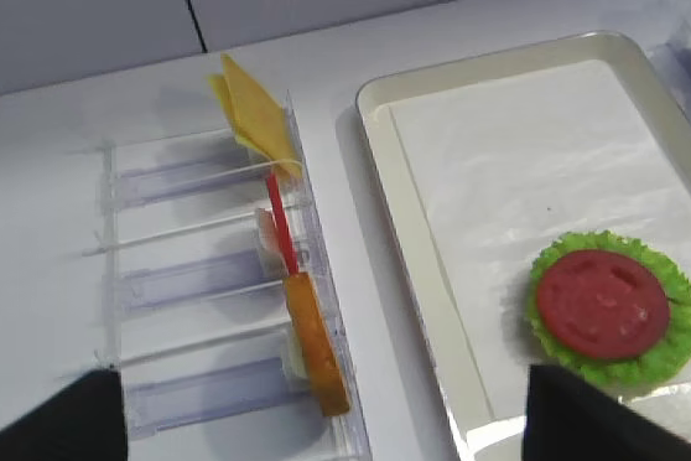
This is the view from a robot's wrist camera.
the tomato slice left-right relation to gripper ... Right.
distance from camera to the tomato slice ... 41 cm.
